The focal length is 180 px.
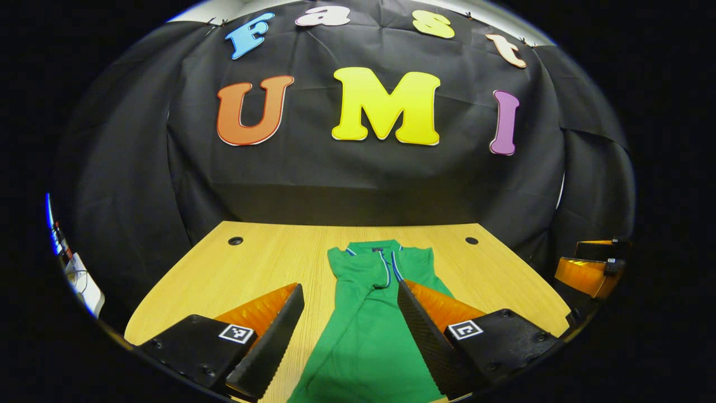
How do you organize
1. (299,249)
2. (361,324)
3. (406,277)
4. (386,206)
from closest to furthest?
(361,324), (406,277), (299,249), (386,206)

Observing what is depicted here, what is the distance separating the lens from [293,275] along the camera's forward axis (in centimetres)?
39.9

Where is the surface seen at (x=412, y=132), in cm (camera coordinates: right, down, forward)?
(17.6, -25.5, 50.9)

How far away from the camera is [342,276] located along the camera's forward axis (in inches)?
15.93

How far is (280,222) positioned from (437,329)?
0.643 m

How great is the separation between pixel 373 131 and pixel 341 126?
9.8cm

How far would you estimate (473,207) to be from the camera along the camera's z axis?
653 mm

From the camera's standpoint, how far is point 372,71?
417mm

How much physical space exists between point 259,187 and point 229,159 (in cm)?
17.1

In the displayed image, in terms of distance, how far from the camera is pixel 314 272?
1.376 ft

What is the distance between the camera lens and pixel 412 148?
0.534 m

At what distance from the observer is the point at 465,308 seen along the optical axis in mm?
81

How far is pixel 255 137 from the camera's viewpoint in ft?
1.581

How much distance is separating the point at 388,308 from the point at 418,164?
0.488 metres

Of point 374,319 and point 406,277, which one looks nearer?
point 374,319

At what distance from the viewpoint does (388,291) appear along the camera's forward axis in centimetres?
37.0

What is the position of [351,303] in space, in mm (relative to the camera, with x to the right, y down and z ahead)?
(-13, 241, 327)

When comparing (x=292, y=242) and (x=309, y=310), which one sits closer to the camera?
(x=309, y=310)

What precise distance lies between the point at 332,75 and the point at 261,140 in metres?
0.331

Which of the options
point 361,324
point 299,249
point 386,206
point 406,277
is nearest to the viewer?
point 361,324

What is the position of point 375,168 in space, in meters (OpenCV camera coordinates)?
(0.057, -0.128, 0.555)

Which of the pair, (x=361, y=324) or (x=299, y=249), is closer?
(x=361, y=324)

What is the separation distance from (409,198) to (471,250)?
31.6 cm
